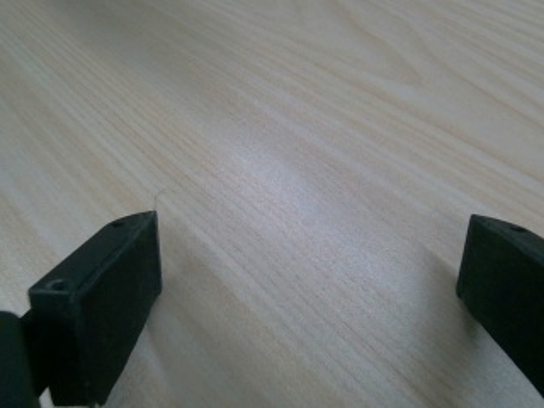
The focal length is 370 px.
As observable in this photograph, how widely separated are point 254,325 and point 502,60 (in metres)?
0.14

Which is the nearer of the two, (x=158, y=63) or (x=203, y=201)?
(x=203, y=201)

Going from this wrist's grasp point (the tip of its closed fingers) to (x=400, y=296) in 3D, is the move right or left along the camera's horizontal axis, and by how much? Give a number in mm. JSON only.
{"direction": "right", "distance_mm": 26}

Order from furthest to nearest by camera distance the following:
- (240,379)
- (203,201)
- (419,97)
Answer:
(419,97) > (203,201) > (240,379)

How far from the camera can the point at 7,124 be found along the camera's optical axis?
0.428 feet

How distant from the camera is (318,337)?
0.10 metres

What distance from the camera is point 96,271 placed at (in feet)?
0.19

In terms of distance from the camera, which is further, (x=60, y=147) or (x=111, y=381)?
(x=60, y=147)

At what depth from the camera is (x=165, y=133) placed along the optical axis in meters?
0.13

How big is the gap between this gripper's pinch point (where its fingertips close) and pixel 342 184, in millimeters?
19

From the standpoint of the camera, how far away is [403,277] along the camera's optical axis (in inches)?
4.08

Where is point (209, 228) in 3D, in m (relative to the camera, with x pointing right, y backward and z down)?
(-0.019, -0.111, 0.007)

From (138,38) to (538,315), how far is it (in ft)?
0.53

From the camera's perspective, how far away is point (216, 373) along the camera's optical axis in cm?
9.2

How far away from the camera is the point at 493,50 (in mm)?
148

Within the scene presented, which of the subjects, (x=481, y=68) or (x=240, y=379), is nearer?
(x=240, y=379)

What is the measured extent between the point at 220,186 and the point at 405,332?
2.69 inches

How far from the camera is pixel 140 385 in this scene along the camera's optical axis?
3.58 inches

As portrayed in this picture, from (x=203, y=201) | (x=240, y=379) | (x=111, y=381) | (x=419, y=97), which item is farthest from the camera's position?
(x=419, y=97)

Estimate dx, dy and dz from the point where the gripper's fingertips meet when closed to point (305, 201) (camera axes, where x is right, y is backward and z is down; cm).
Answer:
(0.1, -0.3, -0.7)

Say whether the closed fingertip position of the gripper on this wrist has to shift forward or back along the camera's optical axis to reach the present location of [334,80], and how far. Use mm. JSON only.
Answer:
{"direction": "forward", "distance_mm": 28}

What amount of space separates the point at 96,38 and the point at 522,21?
18.1cm

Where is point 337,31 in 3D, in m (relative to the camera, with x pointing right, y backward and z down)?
(0.027, -0.154, -0.072)

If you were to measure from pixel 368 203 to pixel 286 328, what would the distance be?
4.6cm

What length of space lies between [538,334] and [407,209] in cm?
5.3

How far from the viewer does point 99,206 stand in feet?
0.38

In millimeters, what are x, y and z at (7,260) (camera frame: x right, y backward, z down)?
(-76, -106, 16)
